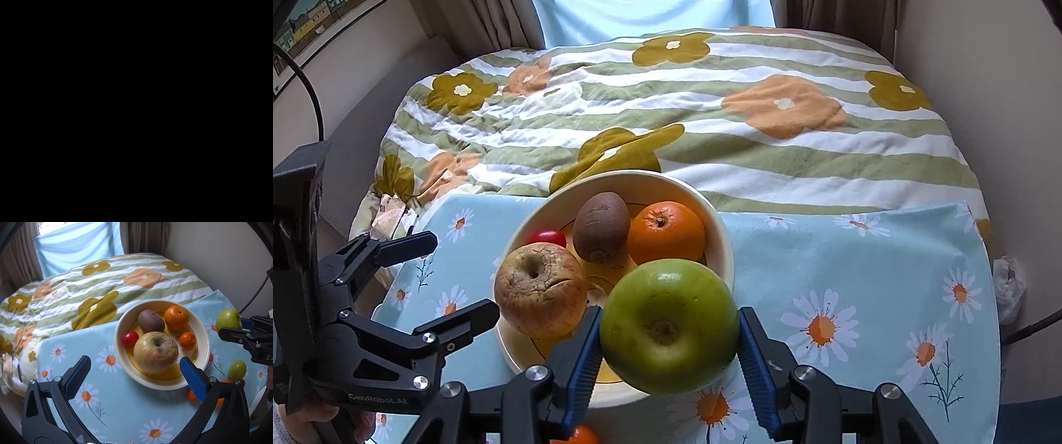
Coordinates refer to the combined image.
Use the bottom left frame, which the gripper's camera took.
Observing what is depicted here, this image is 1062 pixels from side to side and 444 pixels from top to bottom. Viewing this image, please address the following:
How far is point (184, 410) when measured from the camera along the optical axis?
13.8 centimetres

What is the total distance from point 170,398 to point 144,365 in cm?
9.6

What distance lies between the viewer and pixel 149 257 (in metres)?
0.92

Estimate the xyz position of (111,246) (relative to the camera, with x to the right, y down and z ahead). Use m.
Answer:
(-0.314, -1.027, 1.041)

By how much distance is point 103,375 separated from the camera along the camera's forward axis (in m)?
0.18

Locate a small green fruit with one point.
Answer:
(237, 370)

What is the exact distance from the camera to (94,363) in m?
0.20

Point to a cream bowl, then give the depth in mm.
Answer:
(204, 331), 200 mm

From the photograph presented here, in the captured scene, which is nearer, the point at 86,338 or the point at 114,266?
the point at 86,338

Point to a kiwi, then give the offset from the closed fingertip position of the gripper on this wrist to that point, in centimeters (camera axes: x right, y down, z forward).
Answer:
[151,321], offset (3.0, -4.5, 7.4)

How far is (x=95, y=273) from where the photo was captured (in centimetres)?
72.3

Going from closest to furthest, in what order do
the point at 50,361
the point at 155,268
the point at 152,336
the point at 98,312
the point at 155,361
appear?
the point at 155,361 < the point at 152,336 < the point at 50,361 < the point at 98,312 < the point at 155,268

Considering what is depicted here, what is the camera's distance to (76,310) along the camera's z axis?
1.743ft

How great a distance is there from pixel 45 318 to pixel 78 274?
1.511 ft

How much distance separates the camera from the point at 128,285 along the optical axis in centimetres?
61.3

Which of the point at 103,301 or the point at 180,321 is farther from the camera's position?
the point at 103,301

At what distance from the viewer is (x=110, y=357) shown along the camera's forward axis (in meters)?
0.20

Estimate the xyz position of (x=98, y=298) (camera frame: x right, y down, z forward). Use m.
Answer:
(-0.212, -0.157, 0.567)

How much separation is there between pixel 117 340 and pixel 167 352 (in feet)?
0.30

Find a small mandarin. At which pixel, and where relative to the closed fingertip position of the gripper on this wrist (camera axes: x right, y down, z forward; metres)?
(187,341), offset (0.100, -0.006, 0.054)

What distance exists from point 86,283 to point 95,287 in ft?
0.37

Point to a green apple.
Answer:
[228, 319]

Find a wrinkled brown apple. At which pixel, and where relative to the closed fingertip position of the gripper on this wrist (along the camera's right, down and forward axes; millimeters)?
[155,352], offset (27, 1, 8)
